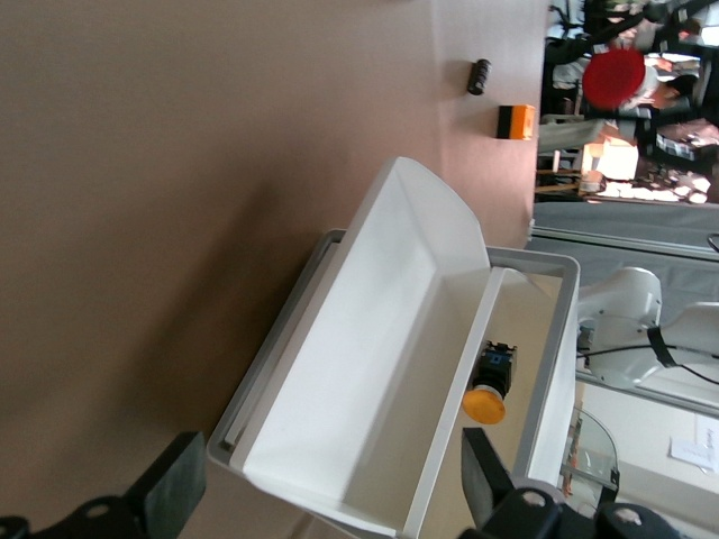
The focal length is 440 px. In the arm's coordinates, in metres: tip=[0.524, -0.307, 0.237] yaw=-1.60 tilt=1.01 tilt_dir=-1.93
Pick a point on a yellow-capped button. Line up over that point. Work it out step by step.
Yellow-capped button: at (483, 404)
Spot straight below the gripper: (46, 301)
Offset right in the image ≈ 0.220 m
Offset up in the image ≈ -0.131 m
Image right, in the arm's axes = (cos(yaw), sin(yaw)) = (cos(-1.60), sin(-1.60)) = (-0.029, -1.000)
Image up, in the arm's axes = (-sin(yaw), cos(yaw)) = (1.000, -0.029)
Move = offset right * image right + offset up * image up = 0.220 * (-0.029, -1.000) + (-0.131) * (1.000, -0.029) = (-0.137, -0.216) m
Target = tip + move = (0.524, -0.307) + (-0.137, -0.216) = (0.387, -0.523) m
Distance to move = sqrt((-0.137)^2 + (-0.216)^2) = 0.256 m
Already lined up (within 0.02 m)? 0.256 >= 0.02, so no
